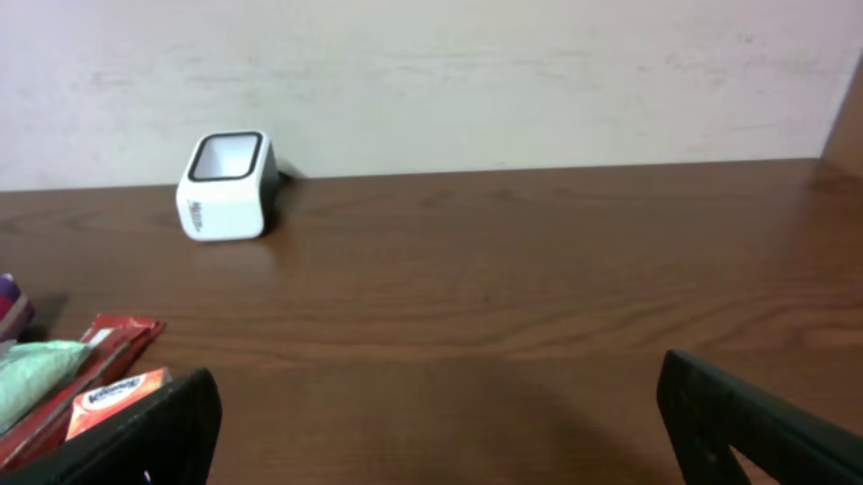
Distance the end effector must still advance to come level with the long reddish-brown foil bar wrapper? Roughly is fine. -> 8 in.
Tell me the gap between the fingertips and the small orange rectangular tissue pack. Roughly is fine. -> 10 in.
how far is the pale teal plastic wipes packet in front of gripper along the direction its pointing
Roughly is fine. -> 6 in.
